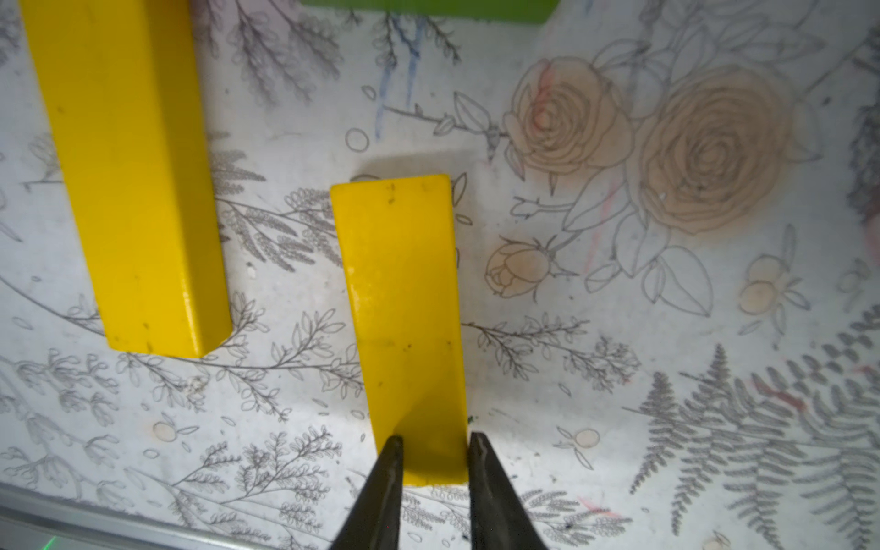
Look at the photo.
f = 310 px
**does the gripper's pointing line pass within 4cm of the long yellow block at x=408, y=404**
Yes

